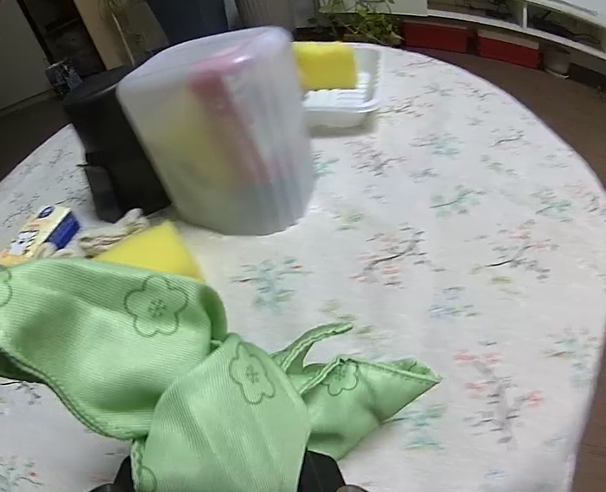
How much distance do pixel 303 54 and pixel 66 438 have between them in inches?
16.36

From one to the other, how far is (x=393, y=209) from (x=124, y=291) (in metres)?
0.218

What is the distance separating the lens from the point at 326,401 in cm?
12.7

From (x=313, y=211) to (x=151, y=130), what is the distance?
0.405 feet

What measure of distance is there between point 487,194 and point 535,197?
0.043 metres

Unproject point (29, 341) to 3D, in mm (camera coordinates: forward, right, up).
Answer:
(66, -58, -18)

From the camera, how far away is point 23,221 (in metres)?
0.342

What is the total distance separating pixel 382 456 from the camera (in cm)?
15.5

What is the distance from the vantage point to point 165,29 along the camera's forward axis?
183.1cm

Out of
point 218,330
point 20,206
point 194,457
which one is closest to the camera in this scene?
point 194,457

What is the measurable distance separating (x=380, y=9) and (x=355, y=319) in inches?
71.37

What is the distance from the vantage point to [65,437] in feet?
0.553

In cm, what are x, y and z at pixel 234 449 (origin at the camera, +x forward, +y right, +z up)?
(7.1, -1.3, -4.1)

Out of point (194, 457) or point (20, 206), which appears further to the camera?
point (20, 206)

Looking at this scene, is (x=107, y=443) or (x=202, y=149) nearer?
(x=107, y=443)

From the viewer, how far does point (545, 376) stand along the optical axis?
17.2 centimetres

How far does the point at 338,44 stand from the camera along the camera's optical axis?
39.7 cm

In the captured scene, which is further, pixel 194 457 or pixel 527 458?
pixel 527 458

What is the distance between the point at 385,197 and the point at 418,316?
10.3 cm

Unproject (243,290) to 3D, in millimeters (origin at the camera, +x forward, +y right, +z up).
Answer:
(233, -36, -27)

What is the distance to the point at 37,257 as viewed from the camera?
0.847ft

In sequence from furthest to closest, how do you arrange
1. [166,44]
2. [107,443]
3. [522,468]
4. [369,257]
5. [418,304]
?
[166,44] → [369,257] → [418,304] → [107,443] → [522,468]

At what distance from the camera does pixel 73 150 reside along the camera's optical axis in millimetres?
434
